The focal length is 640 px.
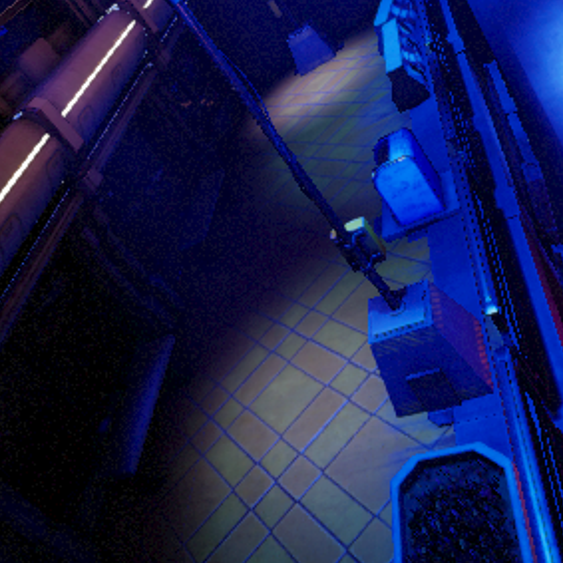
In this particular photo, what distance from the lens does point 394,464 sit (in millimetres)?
7284

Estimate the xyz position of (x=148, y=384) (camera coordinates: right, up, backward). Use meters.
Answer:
(-2.04, -1.51, -9.42)

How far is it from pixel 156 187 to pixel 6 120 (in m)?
4.88

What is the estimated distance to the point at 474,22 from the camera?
18689 mm

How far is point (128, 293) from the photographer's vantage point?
10943 mm

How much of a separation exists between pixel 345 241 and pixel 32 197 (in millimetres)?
4505

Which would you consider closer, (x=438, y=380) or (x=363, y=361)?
(x=438, y=380)

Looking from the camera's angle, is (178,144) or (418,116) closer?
(418,116)

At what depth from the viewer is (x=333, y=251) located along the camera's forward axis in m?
10.7

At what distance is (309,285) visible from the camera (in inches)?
408

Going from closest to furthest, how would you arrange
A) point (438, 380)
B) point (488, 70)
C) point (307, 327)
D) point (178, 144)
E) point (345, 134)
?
point (438, 380), point (307, 327), point (488, 70), point (345, 134), point (178, 144)

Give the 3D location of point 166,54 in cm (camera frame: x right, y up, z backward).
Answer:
(-263, 514, -1373)

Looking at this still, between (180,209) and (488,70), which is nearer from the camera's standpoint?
(488,70)

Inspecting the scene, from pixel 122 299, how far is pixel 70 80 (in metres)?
3.90

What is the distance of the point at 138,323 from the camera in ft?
36.6

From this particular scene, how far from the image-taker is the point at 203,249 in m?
13.3

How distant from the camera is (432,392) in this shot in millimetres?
7327

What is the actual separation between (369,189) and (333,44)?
7364 millimetres

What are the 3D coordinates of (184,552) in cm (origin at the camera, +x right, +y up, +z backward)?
(-124, -324, -790)

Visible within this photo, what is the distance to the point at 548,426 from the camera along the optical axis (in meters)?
5.90

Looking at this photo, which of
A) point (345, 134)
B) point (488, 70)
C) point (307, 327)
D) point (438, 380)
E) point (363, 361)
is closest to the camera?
point (438, 380)

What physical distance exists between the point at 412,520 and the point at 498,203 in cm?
445

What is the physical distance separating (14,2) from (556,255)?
10.4 m
